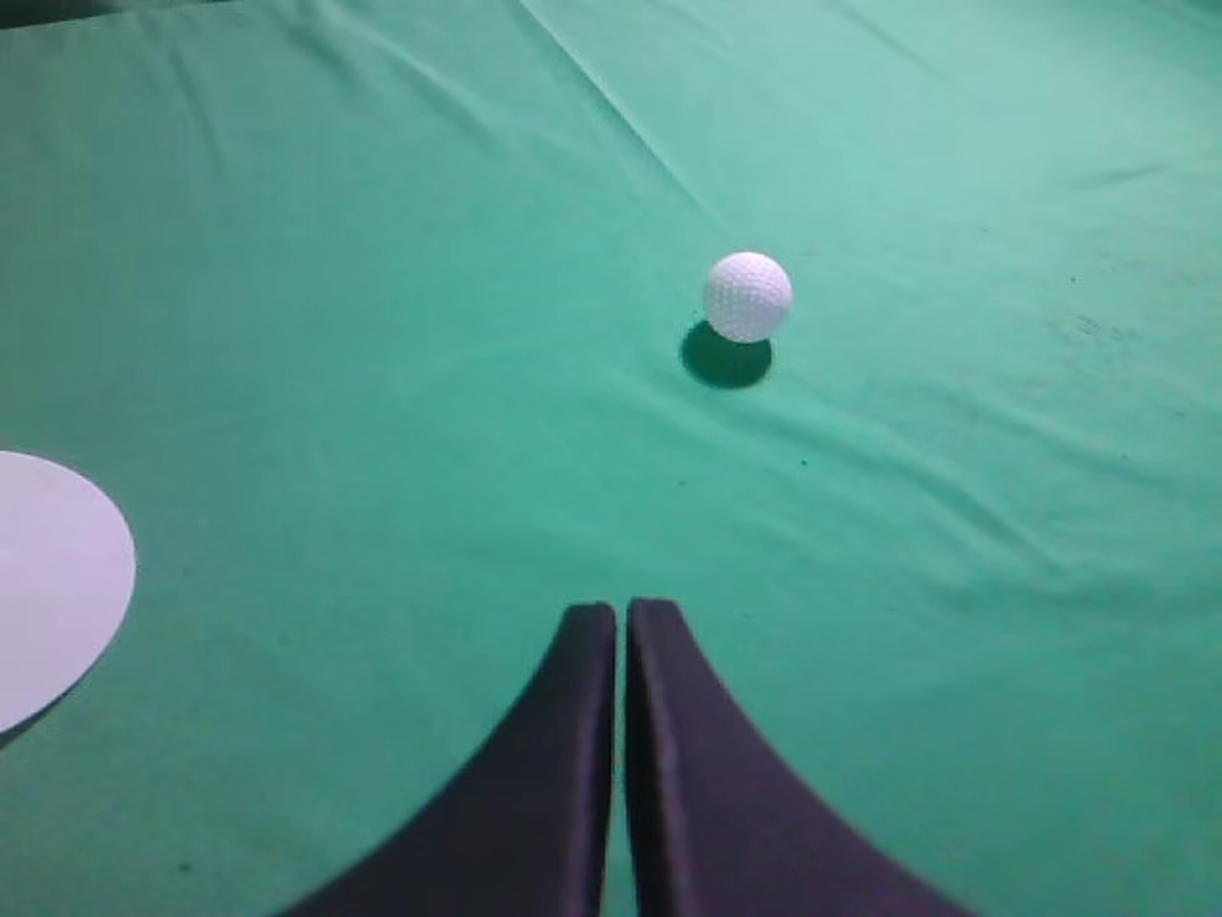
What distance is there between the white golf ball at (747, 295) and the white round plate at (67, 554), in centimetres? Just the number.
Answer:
27.7
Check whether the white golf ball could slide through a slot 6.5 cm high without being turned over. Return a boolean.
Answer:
True
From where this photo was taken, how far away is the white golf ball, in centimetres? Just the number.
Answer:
40.5
